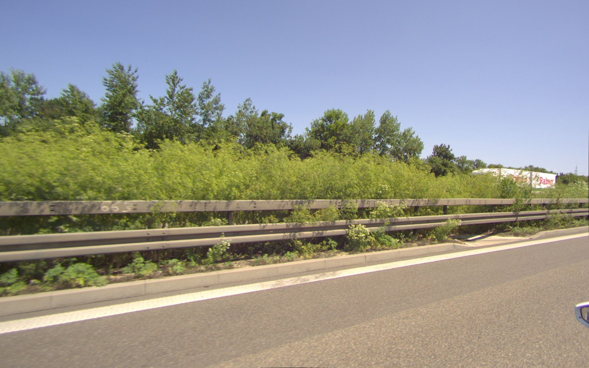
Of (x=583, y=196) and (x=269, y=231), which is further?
(x=583, y=196)

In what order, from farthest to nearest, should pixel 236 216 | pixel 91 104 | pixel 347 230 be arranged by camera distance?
pixel 91 104, pixel 347 230, pixel 236 216

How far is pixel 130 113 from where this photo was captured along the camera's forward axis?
30054mm

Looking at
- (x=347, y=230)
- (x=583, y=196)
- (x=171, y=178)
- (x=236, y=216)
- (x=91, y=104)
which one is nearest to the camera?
(x=171, y=178)

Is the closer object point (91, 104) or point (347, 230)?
point (347, 230)

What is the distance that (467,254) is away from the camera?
6.81 m

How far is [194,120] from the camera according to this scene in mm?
32841

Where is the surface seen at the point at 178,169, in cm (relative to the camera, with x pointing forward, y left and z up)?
(524, 206, 28)

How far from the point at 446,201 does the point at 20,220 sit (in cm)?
947

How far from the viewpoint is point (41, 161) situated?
433 centimetres

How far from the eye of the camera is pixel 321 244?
6.21 m

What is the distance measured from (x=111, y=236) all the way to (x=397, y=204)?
5.83 metres

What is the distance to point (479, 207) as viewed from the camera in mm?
10098

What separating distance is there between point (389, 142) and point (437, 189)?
3661cm

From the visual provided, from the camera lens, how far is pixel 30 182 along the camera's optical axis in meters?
3.97

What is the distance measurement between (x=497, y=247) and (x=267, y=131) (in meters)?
28.3

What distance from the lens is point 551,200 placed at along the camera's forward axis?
12.3 m

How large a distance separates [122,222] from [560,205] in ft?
57.2

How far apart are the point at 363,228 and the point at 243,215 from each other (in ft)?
8.47

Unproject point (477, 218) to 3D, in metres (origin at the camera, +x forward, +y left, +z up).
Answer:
(9.32, -5.57, -0.96)

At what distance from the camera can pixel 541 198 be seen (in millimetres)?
12116

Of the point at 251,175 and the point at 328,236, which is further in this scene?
the point at 328,236

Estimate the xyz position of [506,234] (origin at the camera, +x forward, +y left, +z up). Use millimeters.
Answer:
(9963, -6909, -1524)
